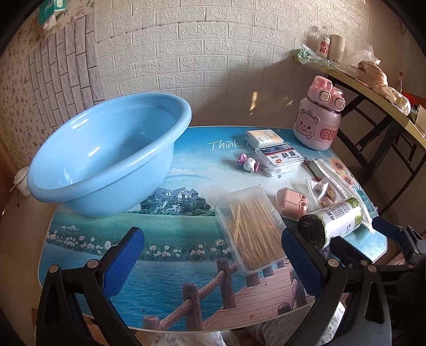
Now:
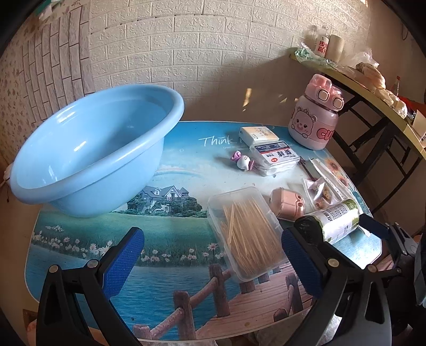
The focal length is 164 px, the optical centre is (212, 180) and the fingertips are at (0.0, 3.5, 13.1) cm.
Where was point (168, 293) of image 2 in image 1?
[178, 286]
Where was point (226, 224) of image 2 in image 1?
[233, 222]
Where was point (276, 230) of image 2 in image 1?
[279, 227]
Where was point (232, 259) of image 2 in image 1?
[238, 254]
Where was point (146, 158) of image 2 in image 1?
[157, 162]
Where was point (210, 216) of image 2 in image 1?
[218, 214]
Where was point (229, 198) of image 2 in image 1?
[236, 197]
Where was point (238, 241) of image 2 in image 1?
[244, 237]
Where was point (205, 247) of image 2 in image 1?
[214, 243]
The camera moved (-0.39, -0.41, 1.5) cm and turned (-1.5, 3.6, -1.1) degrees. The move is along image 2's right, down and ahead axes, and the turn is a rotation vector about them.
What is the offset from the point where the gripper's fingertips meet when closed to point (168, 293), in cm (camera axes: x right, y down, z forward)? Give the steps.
Match in image 1: (178, 286)
Lens distortion: too large to triangulate
Estimated depth ≈ 12.3 cm
Right of the camera ≈ -4.2 cm
Down from the camera ≈ 10.6 cm
Offset = (right, down, depth) - fingertips = (-4.2, 10.6, 12.3) - (0.0, 3.5, 13.1) = (-4.2, 7.1, -0.8) cm
If I closed now, would that point be between the fingertips? no
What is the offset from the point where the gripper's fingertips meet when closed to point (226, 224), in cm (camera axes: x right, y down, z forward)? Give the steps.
Match in image 1: (233, 222)
Lens distortion: small
With the camera's turn undone = (233, 222) rotated by (1.5, -3.6, 1.1) degrees = (222, 218)
Shift in y = 218 - 224 = -6 px, too small to triangulate
Estimated depth ≈ 18.3 cm
Right of the camera = (x - centre x) * depth / focal length = (226 - 212) * 18.3 / 164 = 1.6 cm
Down from the camera = (y - centre y) * depth / focal length = (224 - 180) * 18.3 / 164 = 4.9 cm
Offset = (right, down, depth) - fingertips = (1.6, 4.9, 18.3) - (0.0, 3.5, 13.1) = (1.6, 1.4, 5.2) cm
If I closed now, would that point be between the fingertips? no
